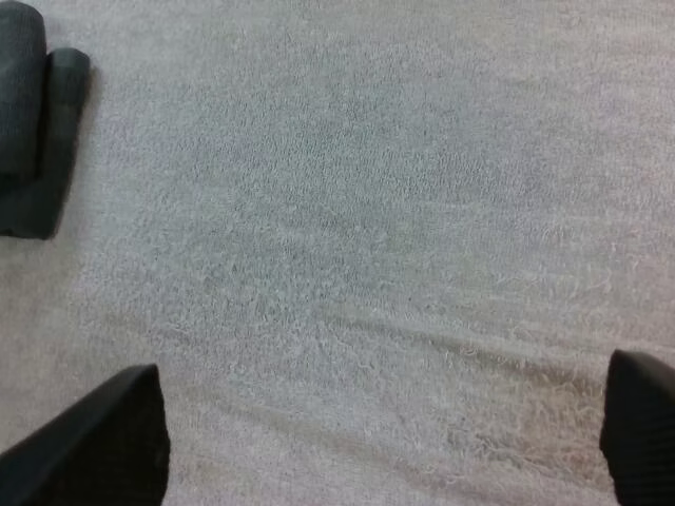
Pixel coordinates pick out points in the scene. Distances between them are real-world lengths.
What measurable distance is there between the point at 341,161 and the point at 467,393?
7.34 inches

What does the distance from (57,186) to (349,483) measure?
32.5 centimetres

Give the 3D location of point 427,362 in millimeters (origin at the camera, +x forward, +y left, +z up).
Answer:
(403, -52, -62)

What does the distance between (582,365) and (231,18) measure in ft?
1.25

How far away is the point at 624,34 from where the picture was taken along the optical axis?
1.360 ft

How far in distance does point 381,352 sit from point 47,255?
0.29m

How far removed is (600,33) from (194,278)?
0.33 m

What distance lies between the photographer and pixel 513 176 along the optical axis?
41.7 centimetres

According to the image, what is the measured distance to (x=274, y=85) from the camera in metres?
0.50

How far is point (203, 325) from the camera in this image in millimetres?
461

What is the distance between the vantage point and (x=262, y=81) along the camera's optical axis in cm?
50.4

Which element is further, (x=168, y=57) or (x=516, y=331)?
(x=168, y=57)

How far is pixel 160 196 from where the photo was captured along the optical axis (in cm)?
50.3

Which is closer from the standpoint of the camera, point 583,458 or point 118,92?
point 583,458

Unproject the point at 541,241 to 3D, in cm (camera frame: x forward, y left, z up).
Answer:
(39.9, -12.1, 1.3)

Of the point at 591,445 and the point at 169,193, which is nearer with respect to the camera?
the point at 591,445

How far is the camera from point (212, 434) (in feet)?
1.43

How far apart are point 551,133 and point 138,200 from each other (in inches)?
12.23

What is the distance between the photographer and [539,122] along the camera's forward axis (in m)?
0.42

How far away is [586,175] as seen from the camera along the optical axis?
0.40 m

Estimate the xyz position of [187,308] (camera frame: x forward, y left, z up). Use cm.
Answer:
(46.9, 11.5, -3.3)
